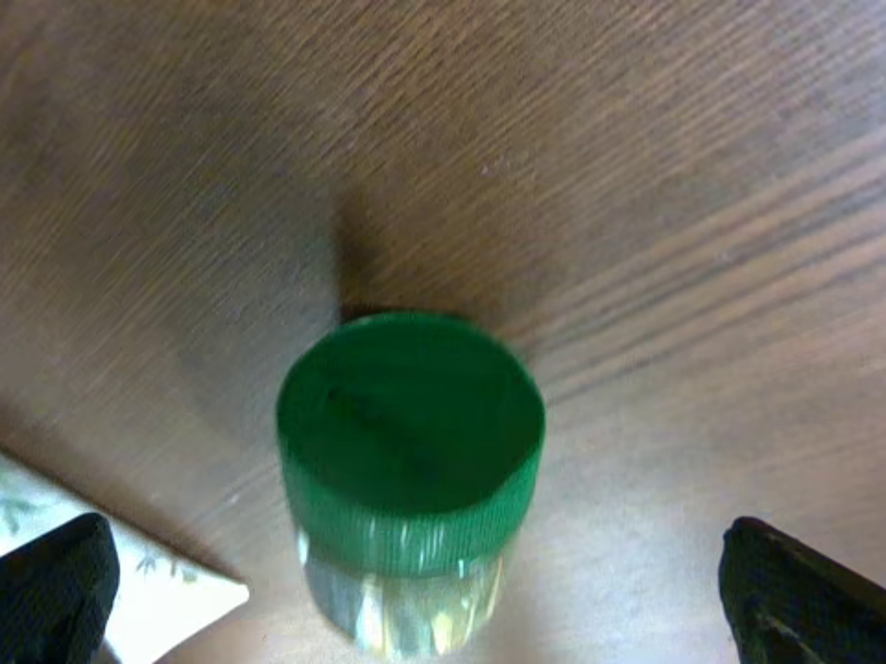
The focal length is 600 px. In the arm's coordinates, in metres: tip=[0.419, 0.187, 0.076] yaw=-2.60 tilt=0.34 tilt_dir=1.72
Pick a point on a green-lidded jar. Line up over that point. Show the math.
Green-lidded jar: pixel (410, 404)
Where the gripper would land: (456, 252)
Error right in the picture ≈ -0.007 m
Error up in the picture ≈ -0.021 m
Picture right, in the arm's axes = (cos(yaw), sin(yaw)) = (cos(-2.60), sin(-2.60)) = (-0.857, -0.516)
Picture up, in the arm's axes = (-sin(yaw), cos(yaw)) = (0.516, -0.857)
Move = error right × picture right + error up × picture up = -0.007 × (-0.857, -0.516) + (-0.021) × (0.516, -0.857) = (-0.005, 0.022) m
Target = tip + move = (0.419, 0.187) + (-0.005, 0.022) = (0.414, 0.209) m
Length of the move = √((-0.005)² + 0.022²) = 0.023 m
Already lined up (within 0.02 m)? 0.023 ≥ 0.02, so no
